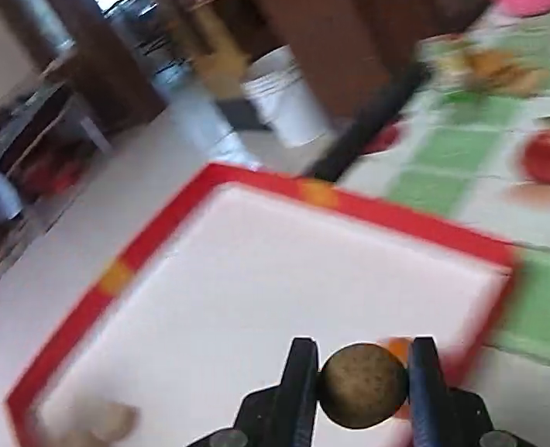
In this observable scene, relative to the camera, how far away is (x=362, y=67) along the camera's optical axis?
1.551 meters

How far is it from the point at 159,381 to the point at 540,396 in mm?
216

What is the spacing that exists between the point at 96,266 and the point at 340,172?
2.197m

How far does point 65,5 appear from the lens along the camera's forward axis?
3070 mm

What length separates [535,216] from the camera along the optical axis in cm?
23.2

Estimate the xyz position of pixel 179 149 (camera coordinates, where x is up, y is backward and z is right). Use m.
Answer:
(0.437, -2.811, -0.582)

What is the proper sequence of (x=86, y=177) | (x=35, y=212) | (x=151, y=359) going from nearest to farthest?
(x=151, y=359) < (x=35, y=212) < (x=86, y=177)

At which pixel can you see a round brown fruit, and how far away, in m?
(365, 386), 0.110 m

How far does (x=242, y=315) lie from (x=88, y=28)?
3.630 meters

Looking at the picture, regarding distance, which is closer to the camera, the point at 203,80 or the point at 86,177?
the point at 203,80

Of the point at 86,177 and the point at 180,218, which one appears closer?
the point at 180,218

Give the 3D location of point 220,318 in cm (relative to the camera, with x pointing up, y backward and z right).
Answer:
(-5.8, -29.2, -3.5)

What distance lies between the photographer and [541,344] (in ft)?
0.596

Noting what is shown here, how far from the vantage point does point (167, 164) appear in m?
2.738

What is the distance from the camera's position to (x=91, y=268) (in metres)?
2.338

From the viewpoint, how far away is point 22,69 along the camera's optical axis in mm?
4261

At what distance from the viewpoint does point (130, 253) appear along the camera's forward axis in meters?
0.356

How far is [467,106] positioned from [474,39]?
124 millimetres
